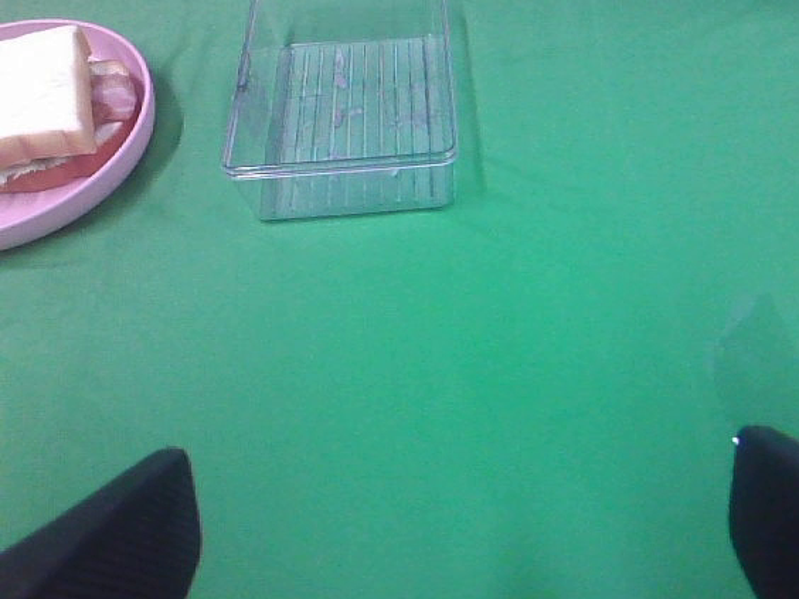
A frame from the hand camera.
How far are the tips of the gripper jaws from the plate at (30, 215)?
15.0 in.
